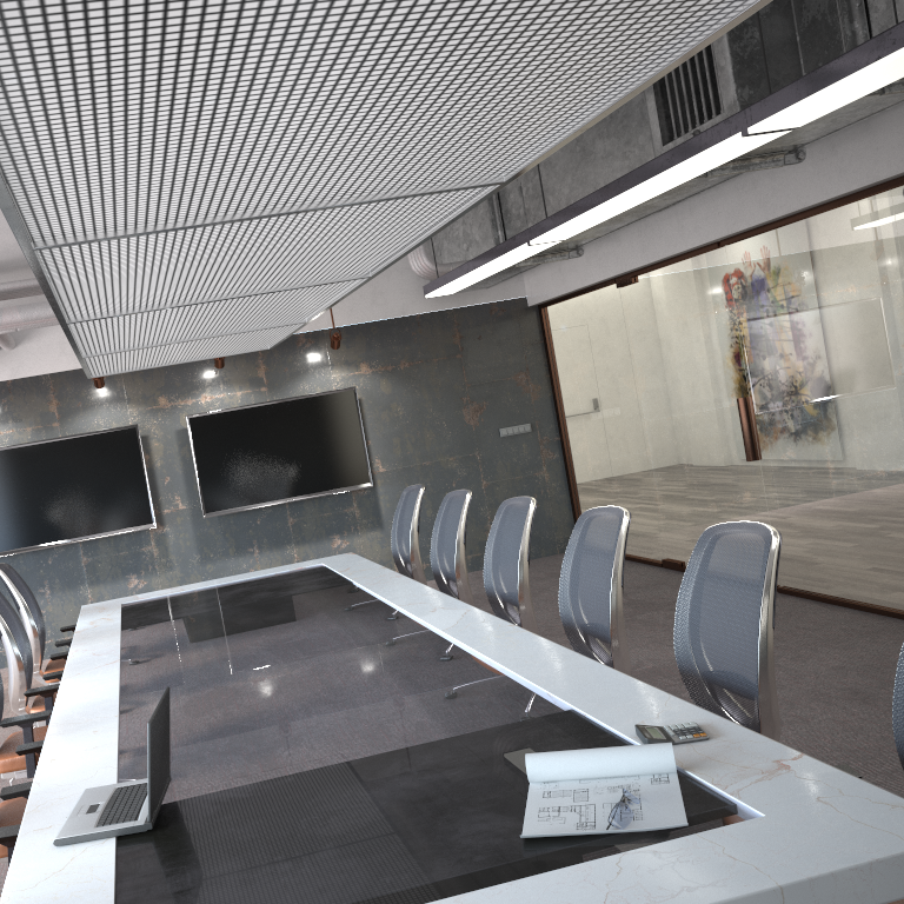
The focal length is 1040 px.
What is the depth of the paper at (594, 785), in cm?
239.5
